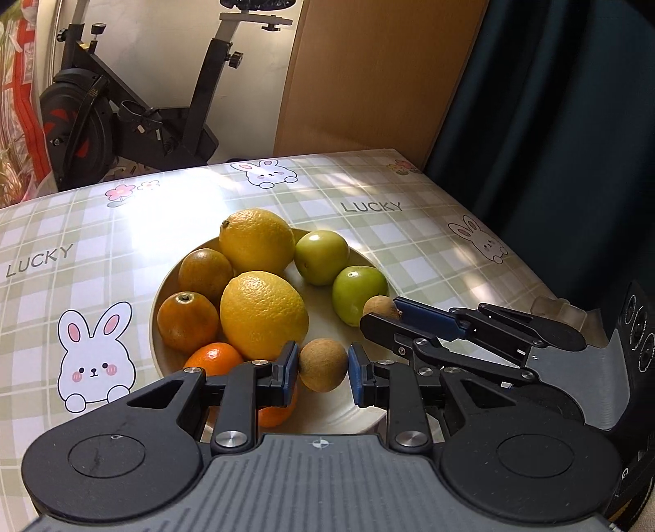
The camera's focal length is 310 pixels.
Q: Estimate, in the real 3D scene, the distance from the point at column 474, row 154 to the point at column 123, row 348. In cm, please.
A: 59.2 centimetres
Q: Compared with the point at column 435, row 106, is the point at column 187, row 108 farther from the camera? (Y/N)
A: Y
Q: If I'm looking through this camera, how far away is the point at column 446, row 184 in cm?
A: 55.7 centimetres
Q: Report the depth value at the point at column 303, row 293. In cm, please.
A: 25.5 centimetres
Q: Depth of the point at column 448, row 493 from the viewer in cm?
A: 4.2 centimetres
